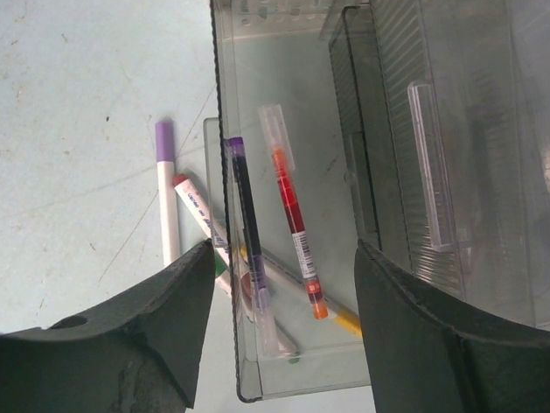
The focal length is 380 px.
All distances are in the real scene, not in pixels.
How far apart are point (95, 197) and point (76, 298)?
0.080m

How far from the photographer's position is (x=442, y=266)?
6.20 inches

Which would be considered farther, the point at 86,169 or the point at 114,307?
the point at 86,169

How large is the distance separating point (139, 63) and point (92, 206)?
0.119 meters

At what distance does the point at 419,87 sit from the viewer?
0.487ft

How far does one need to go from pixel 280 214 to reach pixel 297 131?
0.069m

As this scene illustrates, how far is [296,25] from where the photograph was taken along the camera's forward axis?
0.294 meters

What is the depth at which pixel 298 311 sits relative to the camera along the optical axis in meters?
0.305

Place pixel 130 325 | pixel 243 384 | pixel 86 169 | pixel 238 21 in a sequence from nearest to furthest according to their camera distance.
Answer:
pixel 130 325, pixel 243 384, pixel 238 21, pixel 86 169

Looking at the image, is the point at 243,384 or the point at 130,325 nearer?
the point at 130,325

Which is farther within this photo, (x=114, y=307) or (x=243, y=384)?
(x=243, y=384)

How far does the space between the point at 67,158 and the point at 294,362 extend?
240mm

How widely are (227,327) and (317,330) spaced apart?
2.87 inches

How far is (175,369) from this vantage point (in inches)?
3.76

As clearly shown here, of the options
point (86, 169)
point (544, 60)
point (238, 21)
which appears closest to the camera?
point (544, 60)

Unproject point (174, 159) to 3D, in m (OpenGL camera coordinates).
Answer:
(-0.079, 0.037, -0.301)

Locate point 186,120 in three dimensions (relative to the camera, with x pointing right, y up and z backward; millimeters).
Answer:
(-70, 69, -303)

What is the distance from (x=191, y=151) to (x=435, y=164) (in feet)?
0.670

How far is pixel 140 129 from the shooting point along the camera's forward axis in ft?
0.986

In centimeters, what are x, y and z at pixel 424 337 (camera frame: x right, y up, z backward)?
(3.0, -2.6, -7.4)

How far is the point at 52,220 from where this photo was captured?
29.7 cm

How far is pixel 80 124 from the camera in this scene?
29.8 cm

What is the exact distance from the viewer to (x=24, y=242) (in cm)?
29.5
